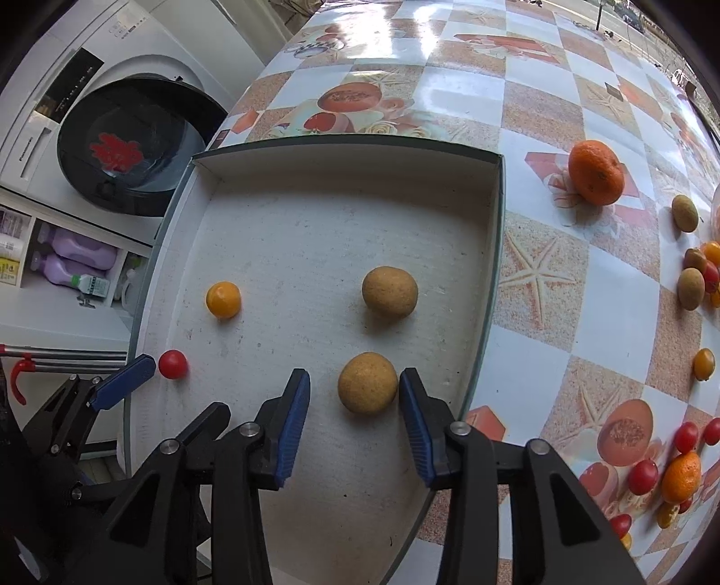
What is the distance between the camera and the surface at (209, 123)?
The depth is 14.9 inches.
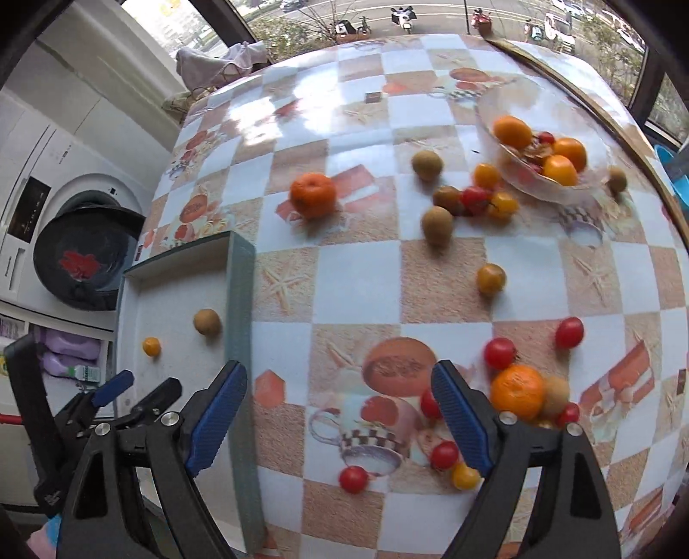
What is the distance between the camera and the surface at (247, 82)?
The depth is 13.4 inches.
